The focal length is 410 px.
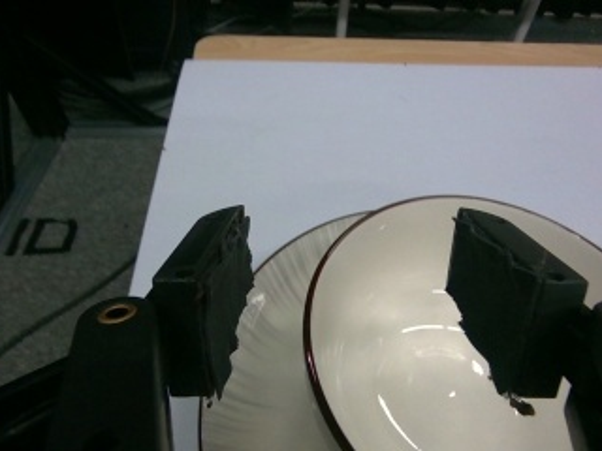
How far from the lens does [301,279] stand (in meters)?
0.190

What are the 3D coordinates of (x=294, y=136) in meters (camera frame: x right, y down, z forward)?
(-0.005, -0.064, 0.294)

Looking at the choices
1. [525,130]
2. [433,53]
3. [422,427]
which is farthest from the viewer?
[433,53]

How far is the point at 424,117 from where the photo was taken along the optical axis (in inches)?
12.58

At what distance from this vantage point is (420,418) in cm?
16.3

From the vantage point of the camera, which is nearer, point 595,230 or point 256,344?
point 256,344

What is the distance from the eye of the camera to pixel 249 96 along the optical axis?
32.7cm

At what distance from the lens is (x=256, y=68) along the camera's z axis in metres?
0.357

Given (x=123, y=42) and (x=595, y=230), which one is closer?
(x=595, y=230)

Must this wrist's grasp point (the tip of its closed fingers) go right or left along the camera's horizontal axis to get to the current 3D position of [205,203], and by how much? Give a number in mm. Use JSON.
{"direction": "left", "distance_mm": 70}

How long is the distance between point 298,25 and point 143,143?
0.883 metres

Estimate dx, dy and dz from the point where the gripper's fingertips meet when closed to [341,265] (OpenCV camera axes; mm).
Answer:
(1, 7, 29)

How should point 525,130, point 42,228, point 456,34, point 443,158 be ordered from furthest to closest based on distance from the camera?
point 456,34
point 42,228
point 525,130
point 443,158

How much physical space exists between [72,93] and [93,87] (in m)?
0.187

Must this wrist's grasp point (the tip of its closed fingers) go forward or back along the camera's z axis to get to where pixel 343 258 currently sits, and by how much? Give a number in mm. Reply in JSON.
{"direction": "forward", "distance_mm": 28}

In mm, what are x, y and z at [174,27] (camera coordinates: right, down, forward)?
(-404, -633, 1308)

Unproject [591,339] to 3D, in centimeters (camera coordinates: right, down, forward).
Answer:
(4.8, 1.9, 6.5)

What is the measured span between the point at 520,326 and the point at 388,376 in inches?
4.29

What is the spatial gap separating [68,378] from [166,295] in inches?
0.75

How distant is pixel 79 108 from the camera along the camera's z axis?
1339mm

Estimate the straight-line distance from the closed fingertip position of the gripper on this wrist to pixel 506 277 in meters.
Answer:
0.044

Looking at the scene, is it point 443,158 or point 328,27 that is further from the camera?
point 328,27

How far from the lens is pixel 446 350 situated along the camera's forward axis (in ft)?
0.590

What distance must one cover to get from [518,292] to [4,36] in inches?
53.06

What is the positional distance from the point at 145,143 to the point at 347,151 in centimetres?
111.5

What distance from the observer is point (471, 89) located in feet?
1.158

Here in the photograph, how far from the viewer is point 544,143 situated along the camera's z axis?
30.3 cm
